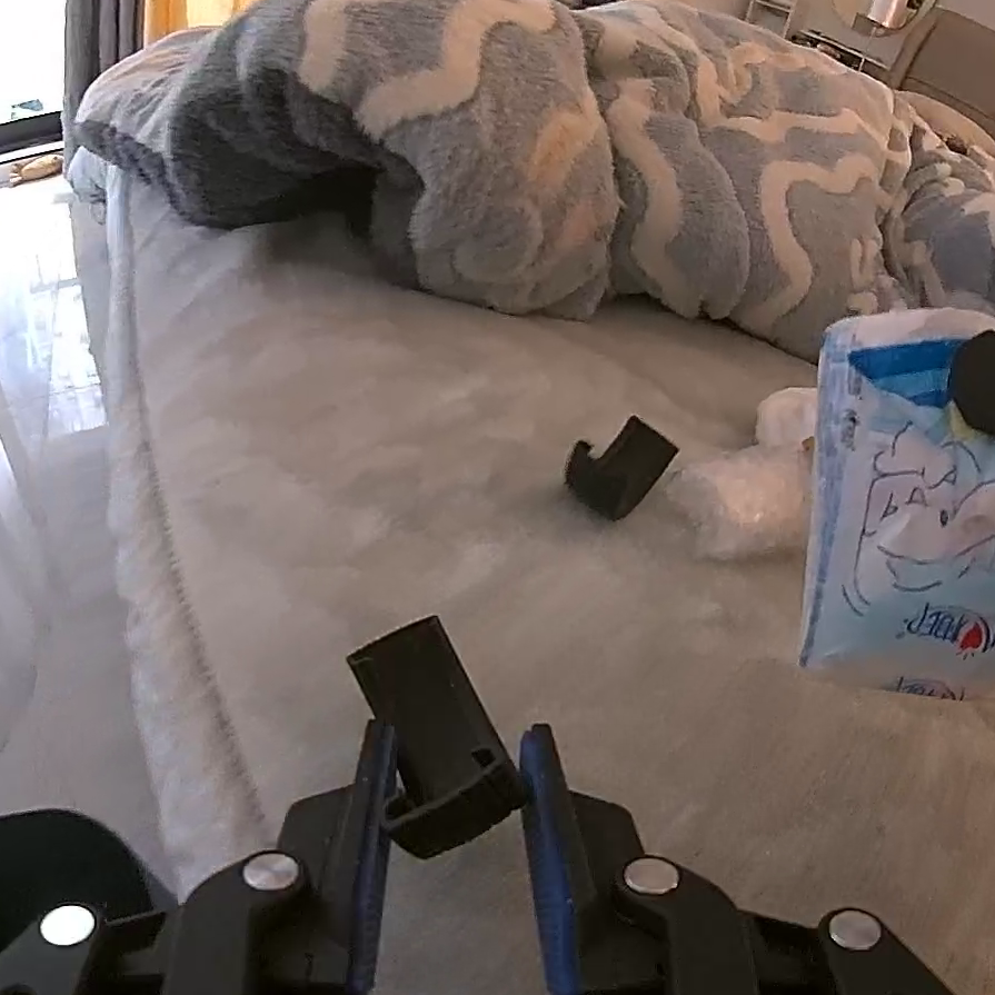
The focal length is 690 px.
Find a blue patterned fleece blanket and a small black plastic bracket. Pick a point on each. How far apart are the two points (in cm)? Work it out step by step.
Blue patterned fleece blanket: pixel (574, 167), depth ≈ 24.1 cm
Small black plastic bracket: pixel (421, 700), depth ≈ 12.0 cm
Gap across the image ≈ 19.5 cm
Depth gap = 24.1 − 12.0 = 12.1 cm
Distance = √(gap across the image² + depth gap²) = √(19.5² + 12.1²) = 22.9 cm
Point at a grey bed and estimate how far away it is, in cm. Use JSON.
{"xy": [350, 455], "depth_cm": 21.4}
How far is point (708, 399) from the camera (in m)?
0.299
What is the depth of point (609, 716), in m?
0.163
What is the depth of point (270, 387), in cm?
23.5
